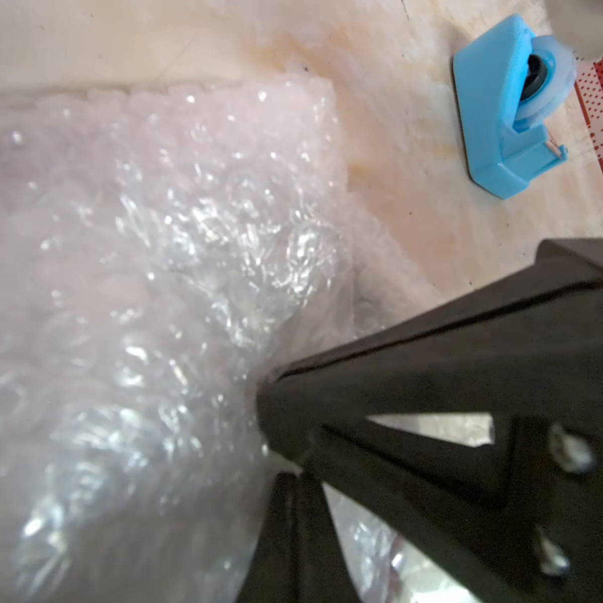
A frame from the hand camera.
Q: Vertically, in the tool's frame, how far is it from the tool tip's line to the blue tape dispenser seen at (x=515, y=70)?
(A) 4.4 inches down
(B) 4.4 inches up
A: B
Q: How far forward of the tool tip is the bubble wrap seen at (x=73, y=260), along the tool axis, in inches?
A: 0.3 inches.
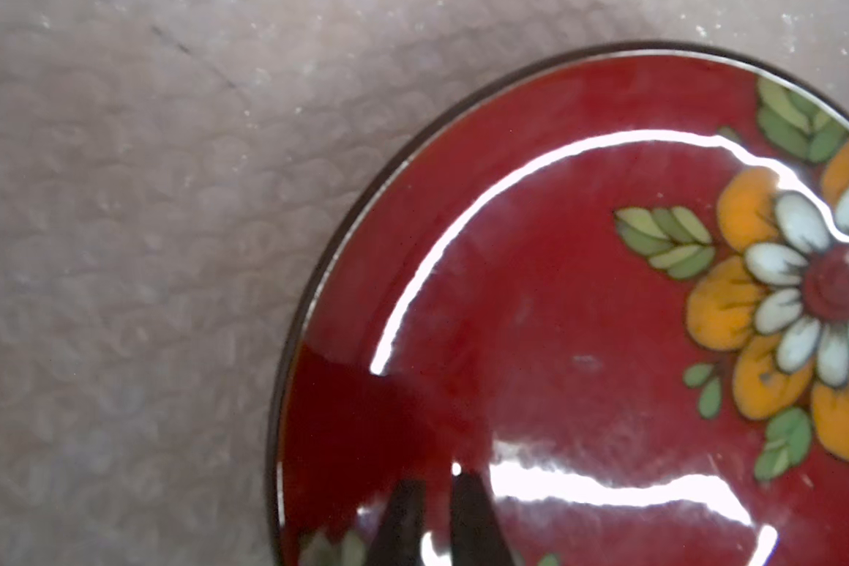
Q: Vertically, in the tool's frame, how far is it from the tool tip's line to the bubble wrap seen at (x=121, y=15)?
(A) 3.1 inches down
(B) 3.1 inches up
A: B
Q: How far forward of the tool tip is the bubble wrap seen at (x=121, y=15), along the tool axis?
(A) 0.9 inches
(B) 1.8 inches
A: B
